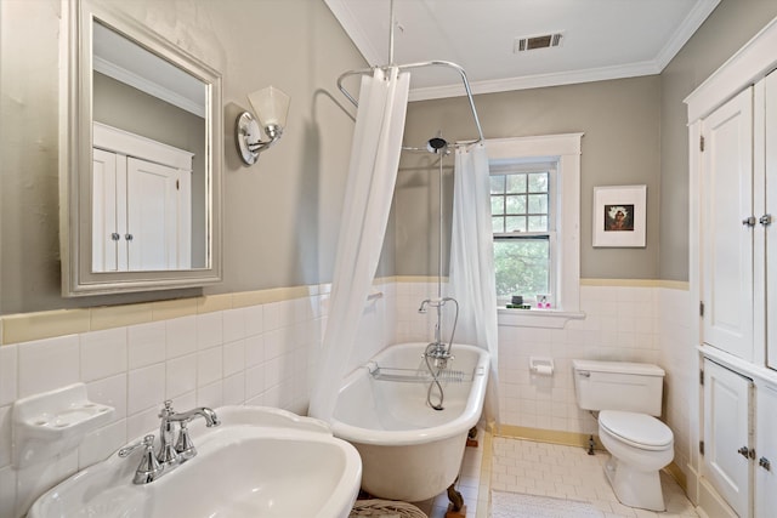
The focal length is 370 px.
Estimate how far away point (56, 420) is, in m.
0.766
